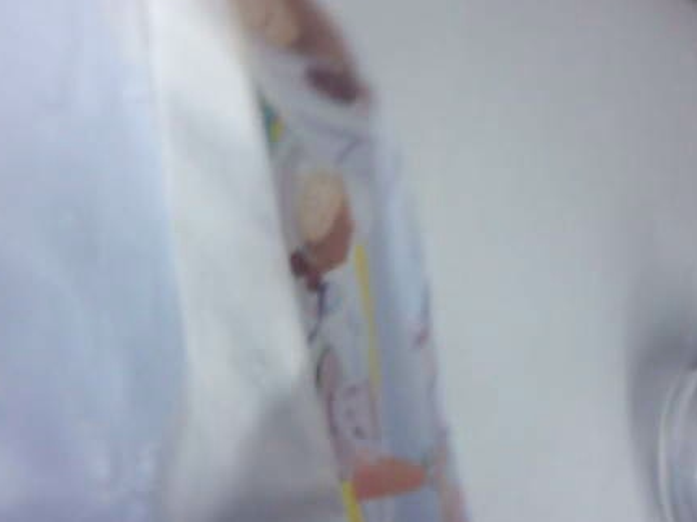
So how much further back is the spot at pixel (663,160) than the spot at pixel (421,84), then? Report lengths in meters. 0.086
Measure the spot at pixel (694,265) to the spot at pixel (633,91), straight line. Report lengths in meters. 0.077
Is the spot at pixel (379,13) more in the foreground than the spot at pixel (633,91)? Yes
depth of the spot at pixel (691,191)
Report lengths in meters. 0.312
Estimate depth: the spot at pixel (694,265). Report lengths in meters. 0.303
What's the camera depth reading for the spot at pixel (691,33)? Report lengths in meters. 0.337
